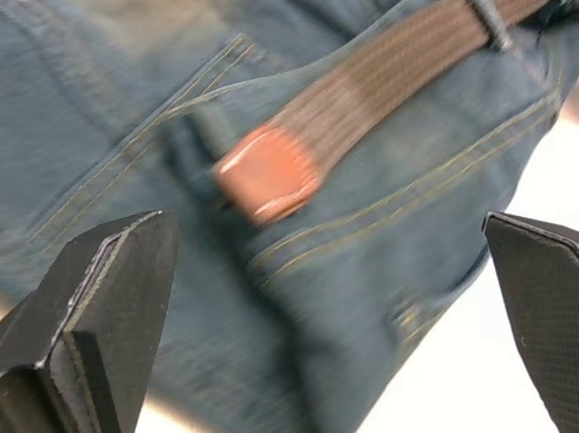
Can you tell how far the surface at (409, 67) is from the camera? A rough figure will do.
Approximately 8 inches.
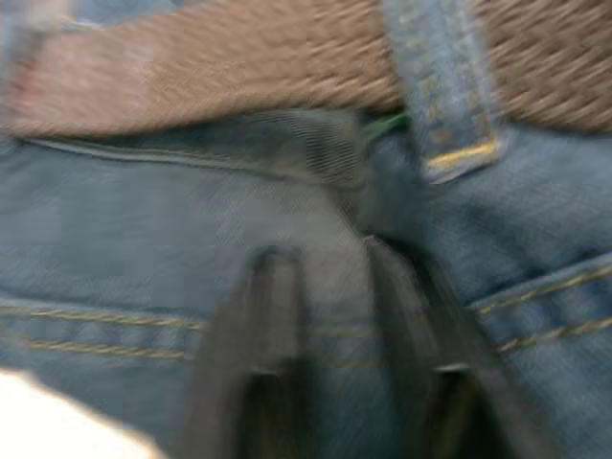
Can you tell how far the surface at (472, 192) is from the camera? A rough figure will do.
Approximately 3 inches.
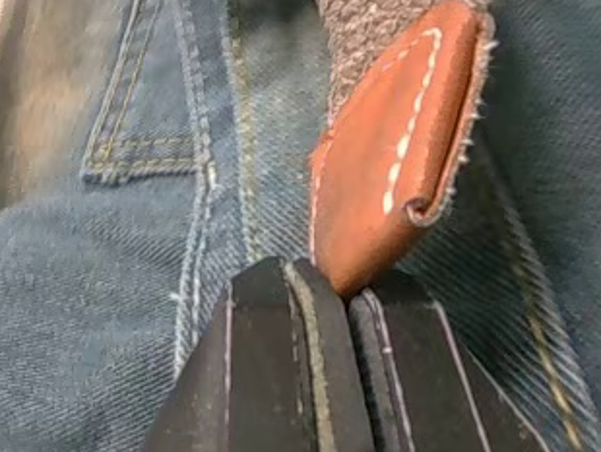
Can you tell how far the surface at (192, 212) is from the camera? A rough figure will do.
Approximately 5 inches.
